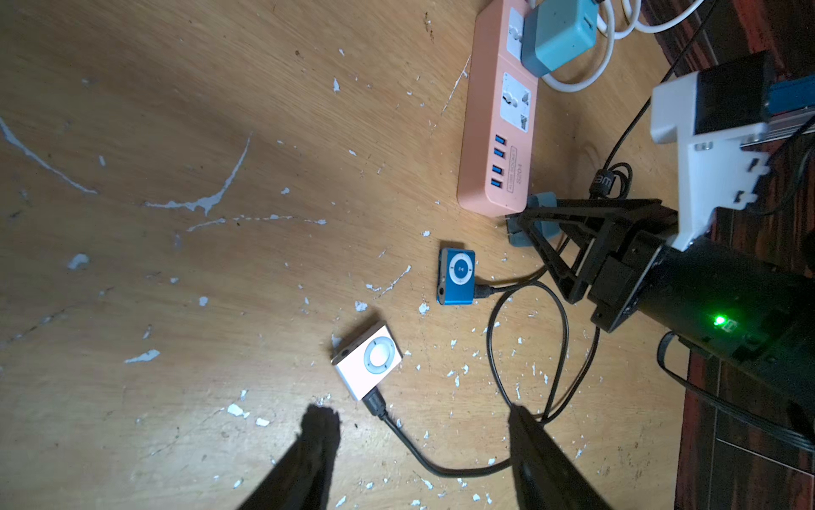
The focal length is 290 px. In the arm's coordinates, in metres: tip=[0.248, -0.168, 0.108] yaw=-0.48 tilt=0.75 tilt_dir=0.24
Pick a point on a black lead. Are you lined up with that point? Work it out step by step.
Black lead: pixel (438, 470)
Spot straight below the gripper: (324, 345)
Offset right in the image ≈ 0.087 m
Offset up in the image ≈ -0.107 m
Image right, in the arm's axes = (cos(yaw), sin(yaw)) = (cos(-0.48), sin(-0.48)) = (0.887, -0.462)
Image up, in the arm's axes = (-sin(yaw), cos(yaw)) = (0.462, 0.887)
Move = offset right * image right + offset up * image up = 0.087 * (0.887, -0.462) + (-0.107) * (0.462, 0.887) = (0.028, -0.135) m
New position = tip + move = (0.248, -0.168) + (0.028, -0.135) = (0.276, -0.303) m
Distance to move = sqrt(0.028^2 + (-0.135)^2) = 0.138 m
Lined up (within 0.02 m)? 0.138 >= 0.02, so no
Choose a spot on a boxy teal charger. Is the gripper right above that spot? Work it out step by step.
Boxy teal charger: pixel (559, 36)
Spot straight below the gripper: (324, 345)
Offset right in the image ≈ 0.147 m
Offset up in the image ≈ 0.198 m
Image right, in the arm's axes = (cos(yaw), sin(yaw)) = (cos(-0.48), sin(-0.48)) = (0.887, -0.462)
Image up, in the arm's axes = (-sin(yaw), cos(yaw)) = (0.462, 0.887)
Move = offset right * image right + offset up * image up = 0.147 * (0.887, -0.462) + 0.198 * (0.462, 0.887) = (0.222, 0.108) m
New position = tip + move = (0.248, -0.168) + (0.222, 0.108) = (0.470, -0.060) m
Distance to move = sqrt(0.222^2 + 0.108^2) = 0.247 m
Lined up (within 0.02 m)? 0.247 >= 0.02, so no
